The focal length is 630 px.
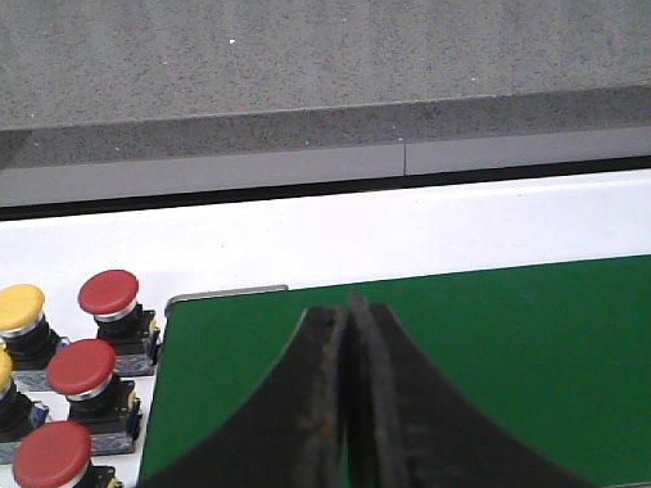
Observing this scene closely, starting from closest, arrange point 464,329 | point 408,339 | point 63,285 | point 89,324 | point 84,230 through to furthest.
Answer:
point 408,339 < point 464,329 < point 89,324 < point 63,285 < point 84,230

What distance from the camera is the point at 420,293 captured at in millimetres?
404

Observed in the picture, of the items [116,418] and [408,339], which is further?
[116,418]

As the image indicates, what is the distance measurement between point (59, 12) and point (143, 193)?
0.299 metres

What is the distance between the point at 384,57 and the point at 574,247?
0.822ft

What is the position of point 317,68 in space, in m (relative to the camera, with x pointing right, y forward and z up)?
(-0.007, 0.594, 0.168)

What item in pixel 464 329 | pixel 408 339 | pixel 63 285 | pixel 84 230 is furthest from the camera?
pixel 84 230

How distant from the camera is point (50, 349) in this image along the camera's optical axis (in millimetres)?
442

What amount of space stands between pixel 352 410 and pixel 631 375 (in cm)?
29.1

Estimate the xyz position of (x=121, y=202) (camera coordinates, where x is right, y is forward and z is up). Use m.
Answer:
(-0.196, 0.610, 0.040)

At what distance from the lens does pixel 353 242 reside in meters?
0.549

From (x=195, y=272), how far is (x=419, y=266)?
18.7 centimetres

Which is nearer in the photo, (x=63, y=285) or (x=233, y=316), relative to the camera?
(x=233, y=316)

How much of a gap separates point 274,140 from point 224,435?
502mm

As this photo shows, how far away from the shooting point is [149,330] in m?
0.445

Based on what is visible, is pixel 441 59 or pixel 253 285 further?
pixel 441 59

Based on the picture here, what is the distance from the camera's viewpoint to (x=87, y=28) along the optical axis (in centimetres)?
70.0

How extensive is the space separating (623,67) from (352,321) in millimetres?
541

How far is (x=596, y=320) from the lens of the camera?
0.377 metres

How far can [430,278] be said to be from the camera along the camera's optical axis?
1.356 ft

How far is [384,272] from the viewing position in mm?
519

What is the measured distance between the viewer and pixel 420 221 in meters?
0.564

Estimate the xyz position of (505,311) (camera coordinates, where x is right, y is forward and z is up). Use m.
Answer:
(0.110, 0.388, -0.041)
